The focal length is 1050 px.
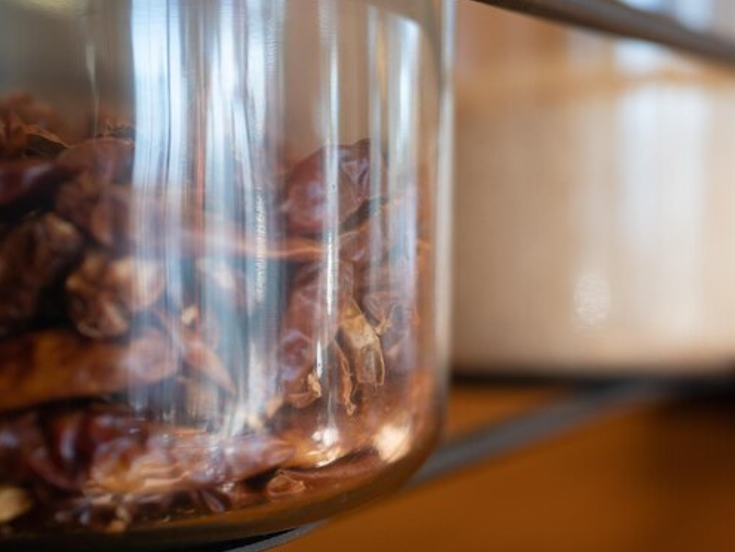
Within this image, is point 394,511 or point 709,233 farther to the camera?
point 394,511

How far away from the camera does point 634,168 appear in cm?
36

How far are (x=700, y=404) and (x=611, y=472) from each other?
0.10 metres

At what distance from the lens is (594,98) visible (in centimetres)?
36

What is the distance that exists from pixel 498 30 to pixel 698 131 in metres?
0.08

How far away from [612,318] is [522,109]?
0.08 meters

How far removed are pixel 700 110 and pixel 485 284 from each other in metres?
0.10

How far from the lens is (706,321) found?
36 cm

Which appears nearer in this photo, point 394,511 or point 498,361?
point 498,361

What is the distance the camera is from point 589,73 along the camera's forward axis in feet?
1.19

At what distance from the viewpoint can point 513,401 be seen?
0.47m

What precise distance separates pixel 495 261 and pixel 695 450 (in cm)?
26

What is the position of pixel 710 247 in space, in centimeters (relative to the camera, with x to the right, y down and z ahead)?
(12, -1, 37)

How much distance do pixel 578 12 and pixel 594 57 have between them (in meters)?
0.16

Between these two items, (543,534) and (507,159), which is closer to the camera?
(507,159)

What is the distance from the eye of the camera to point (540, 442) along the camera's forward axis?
335 mm

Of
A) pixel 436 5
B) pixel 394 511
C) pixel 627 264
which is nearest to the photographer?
pixel 436 5

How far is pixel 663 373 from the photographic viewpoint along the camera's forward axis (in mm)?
368

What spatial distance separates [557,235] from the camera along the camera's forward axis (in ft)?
1.18

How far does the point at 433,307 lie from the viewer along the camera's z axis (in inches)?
8.1

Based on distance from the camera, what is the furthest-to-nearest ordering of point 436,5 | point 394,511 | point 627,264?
point 394,511 > point 627,264 > point 436,5

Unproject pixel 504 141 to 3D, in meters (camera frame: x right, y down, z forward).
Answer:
(0.05, -0.05, 0.37)

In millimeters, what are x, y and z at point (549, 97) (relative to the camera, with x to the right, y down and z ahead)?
(63, -62, 364)
